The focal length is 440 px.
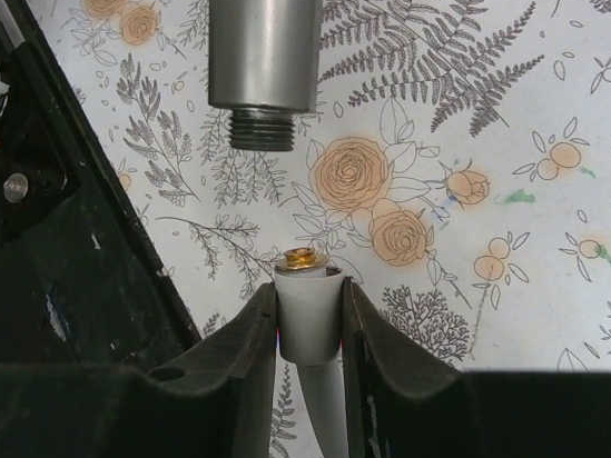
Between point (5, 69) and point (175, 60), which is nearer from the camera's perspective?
point (175, 60)

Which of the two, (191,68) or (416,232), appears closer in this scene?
(416,232)

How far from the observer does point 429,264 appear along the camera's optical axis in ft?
0.67

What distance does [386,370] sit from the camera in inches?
2.96

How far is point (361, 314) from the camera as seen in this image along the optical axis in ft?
0.37

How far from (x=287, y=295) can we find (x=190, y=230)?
0.406 ft

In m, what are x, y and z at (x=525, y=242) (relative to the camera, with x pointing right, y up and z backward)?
(0.098, -0.006, -0.192)

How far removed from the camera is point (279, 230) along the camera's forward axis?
22.8 cm

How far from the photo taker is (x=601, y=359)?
0.575ft

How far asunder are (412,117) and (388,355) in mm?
158

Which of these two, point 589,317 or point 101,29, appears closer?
point 589,317

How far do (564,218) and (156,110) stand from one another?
0.748 ft

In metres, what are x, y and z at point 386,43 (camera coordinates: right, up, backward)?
(0.042, 0.097, -0.228)

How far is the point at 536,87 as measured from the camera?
0.660 feet

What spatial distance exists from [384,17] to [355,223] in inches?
4.39

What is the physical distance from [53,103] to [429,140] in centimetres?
24.5

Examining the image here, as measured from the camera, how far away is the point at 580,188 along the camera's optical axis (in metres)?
0.19

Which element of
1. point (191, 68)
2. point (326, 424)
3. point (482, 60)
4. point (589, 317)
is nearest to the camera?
point (326, 424)

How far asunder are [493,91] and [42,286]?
28.0 cm

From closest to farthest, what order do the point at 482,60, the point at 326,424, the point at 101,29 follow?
the point at 326,424, the point at 482,60, the point at 101,29

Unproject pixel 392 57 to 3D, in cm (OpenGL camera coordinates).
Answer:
(4.5, 8.9, -22.5)

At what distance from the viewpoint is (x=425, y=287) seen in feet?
0.66

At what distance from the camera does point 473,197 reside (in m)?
0.20
